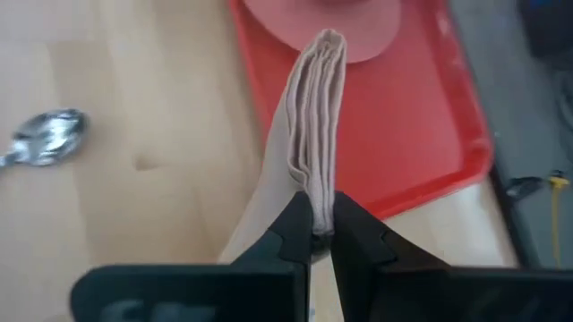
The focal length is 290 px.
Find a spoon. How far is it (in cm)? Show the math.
Location: (47, 138)
Opposite edges: (42, 113), (44, 164)
Apparent size = √((44 − 42)² + (164 − 113)²) = 51 px
True size ≈ 4.2 cm
Depth = focal length × true size ÷ apparent size = 290 × 4.2 ÷ 51 = 23.9 cm
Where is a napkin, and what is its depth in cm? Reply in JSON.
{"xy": [299, 160], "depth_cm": 11.4}
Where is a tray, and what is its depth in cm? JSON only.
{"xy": [414, 152], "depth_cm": 41.1}
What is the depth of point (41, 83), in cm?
24.8
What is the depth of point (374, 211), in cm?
34.6
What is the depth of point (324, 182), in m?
0.103
